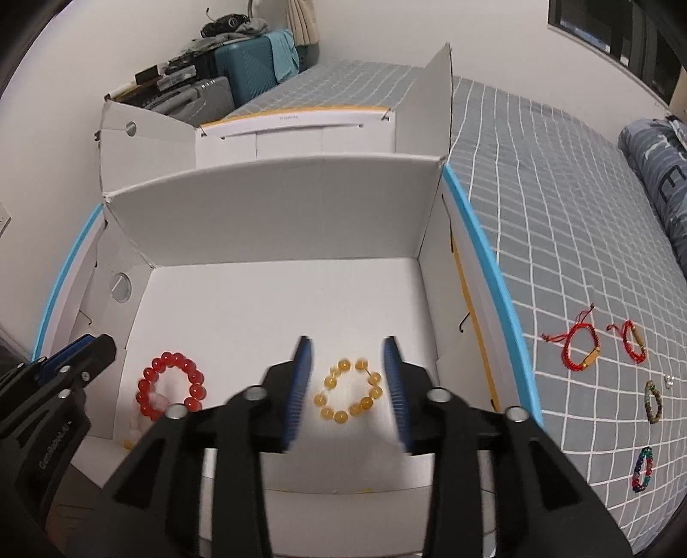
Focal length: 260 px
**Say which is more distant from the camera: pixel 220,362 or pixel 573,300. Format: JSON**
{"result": "pixel 573,300"}

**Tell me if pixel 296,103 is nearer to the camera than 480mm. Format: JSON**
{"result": false}

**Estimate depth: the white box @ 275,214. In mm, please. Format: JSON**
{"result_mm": 224}

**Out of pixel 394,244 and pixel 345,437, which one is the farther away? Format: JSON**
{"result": "pixel 394,244"}

